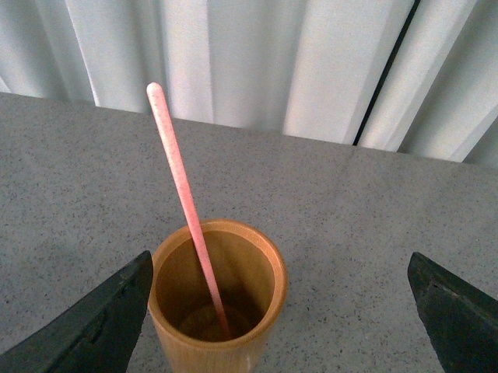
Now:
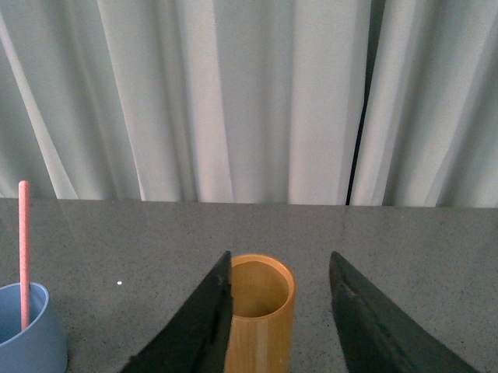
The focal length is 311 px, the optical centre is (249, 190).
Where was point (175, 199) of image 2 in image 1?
[138, 109]
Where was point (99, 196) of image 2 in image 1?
[40, 93]
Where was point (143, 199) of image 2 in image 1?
[97, 104]
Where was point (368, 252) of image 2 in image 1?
[373, 212]
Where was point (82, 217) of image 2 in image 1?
[12, 119]
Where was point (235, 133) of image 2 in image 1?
[222, 25]
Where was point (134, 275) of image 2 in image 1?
[65, 209]
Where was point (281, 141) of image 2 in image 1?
[285, 47]
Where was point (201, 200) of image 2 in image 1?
[172, 114]
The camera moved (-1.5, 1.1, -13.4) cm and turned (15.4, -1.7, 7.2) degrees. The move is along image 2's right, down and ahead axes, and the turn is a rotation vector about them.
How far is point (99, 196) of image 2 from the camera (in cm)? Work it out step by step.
In image 1: (40, 93)
Lens distortion: small
Corrected for the turn = (40, 93) rotated by (-15.4, 1.7, -7.2) degrees = (55, 205)
Shift in x = 55 − 99 = -44 px
Pixels from centre = 55 − 249 = -194 px
Depth = (focal length × move right − pixels from centre × move ahead) / shift = (311 × (-1.5) − (-194) × (-13.4)) / (-44) = (-466.5 − 2599.6) / (-44) = -3066.1 / (-44) = 69.7 cm
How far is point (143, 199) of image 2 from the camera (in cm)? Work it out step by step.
In image 1: (97, 104)
Lens distortion: small
Corrected for the turn = (97, 104) rotated by (-15.4, 1.7, -7.2) degrees = (108, 208)
Shift in x = 108 − 143 = -35 px
Pixels from centre = 108 − 249 = -141 px
Depth = (focal length × move right − pixels from centre × move ahead) / shift = (311 × (-1.5) − (-141) × (-13.4)) / (-35) = (-466.5 − 1889.4) / (-35) = -2355.9 / (-35) = 67.3 cm
